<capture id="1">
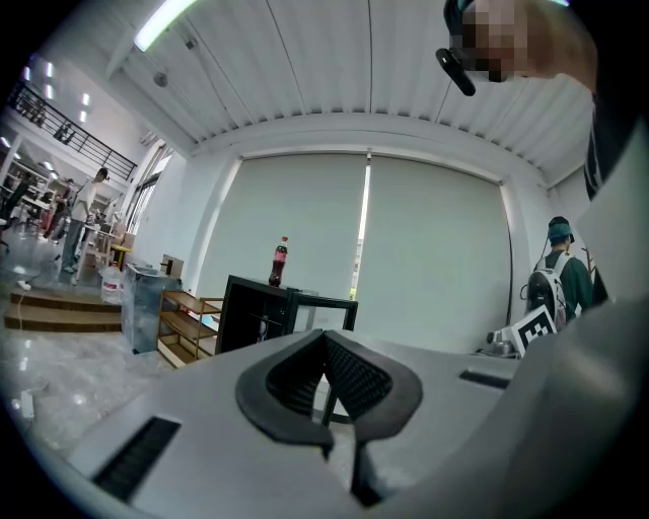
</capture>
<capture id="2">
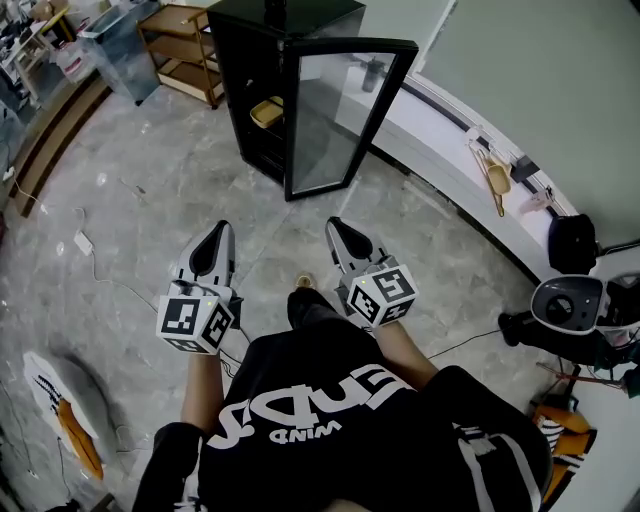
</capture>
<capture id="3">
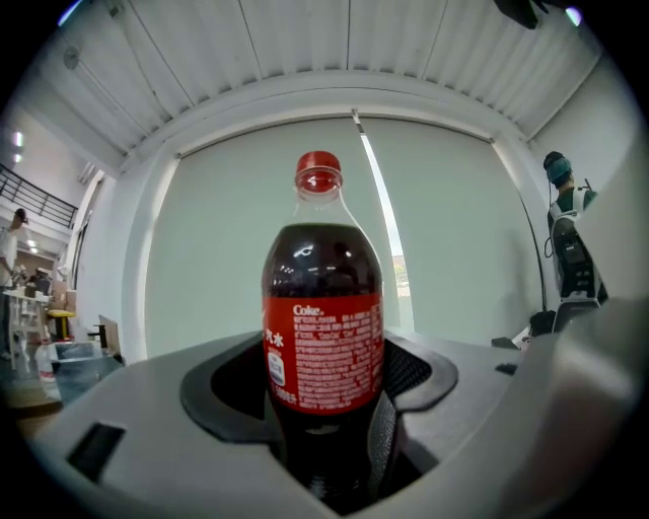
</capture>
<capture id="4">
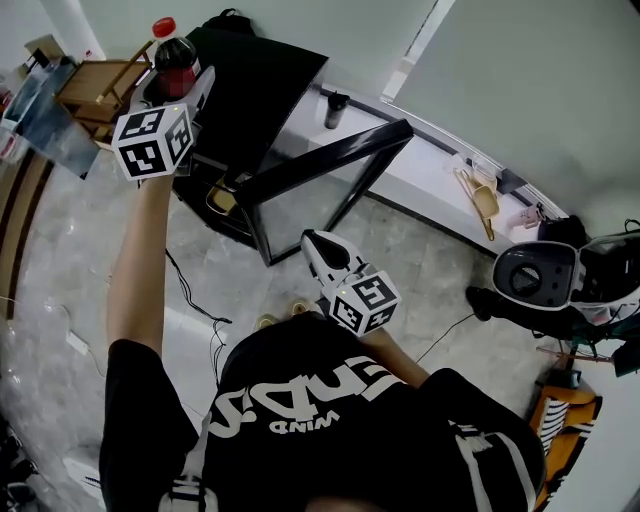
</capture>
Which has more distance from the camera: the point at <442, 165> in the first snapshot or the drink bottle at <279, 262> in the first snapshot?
the point at <442, 165> in the first snapshot

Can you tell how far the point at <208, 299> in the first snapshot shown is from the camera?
1.05 metres

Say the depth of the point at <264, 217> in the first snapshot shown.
1.61 metres

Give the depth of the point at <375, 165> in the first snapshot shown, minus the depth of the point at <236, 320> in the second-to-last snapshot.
0.82 metres

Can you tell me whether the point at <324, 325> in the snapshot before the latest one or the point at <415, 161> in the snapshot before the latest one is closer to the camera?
the point at <324, 325> in the snapshot before the latest one

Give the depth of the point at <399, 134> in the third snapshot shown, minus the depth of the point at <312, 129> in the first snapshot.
-0.50 metres

